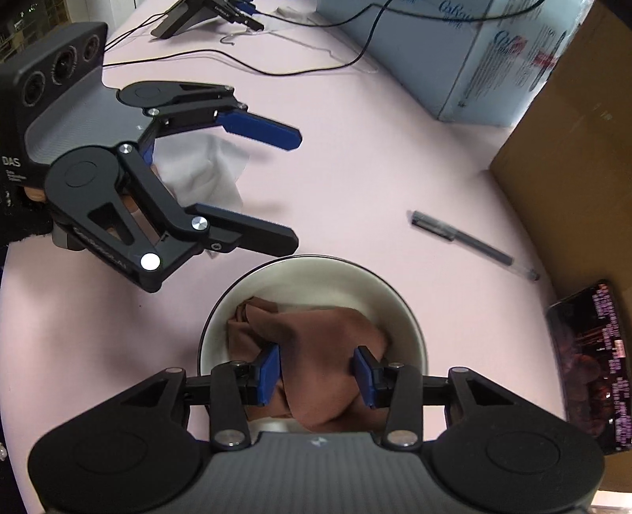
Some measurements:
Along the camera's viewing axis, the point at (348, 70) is 33.1 cm out.
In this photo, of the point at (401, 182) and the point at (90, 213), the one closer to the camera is the point at (90, 213).
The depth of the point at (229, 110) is 16.6 cm.
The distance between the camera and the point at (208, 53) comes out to 32.4 cm.
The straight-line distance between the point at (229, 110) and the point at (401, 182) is 16.5 cm.
